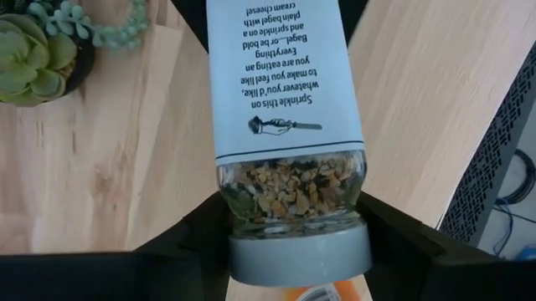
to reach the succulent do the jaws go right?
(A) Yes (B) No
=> (B) No
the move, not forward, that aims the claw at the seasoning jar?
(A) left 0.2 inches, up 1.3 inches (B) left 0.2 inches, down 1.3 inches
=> (A) left 0.2 inches, up 1.3 inches
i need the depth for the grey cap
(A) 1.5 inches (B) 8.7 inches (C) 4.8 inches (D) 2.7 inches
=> (D) 2.7 inches
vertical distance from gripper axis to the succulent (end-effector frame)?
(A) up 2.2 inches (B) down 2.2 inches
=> (A) up 2.2 inches
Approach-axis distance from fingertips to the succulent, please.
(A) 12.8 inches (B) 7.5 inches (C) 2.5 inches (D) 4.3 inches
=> (D) 4.3 inches
